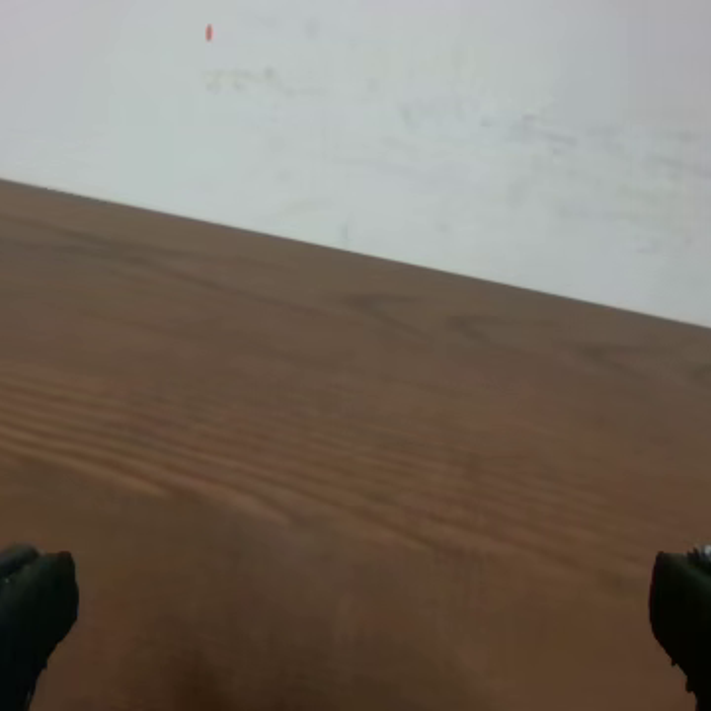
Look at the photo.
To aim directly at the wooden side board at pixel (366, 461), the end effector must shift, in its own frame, down.
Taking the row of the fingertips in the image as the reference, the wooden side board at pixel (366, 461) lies above it.
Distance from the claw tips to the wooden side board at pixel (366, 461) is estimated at 0.292 meters.
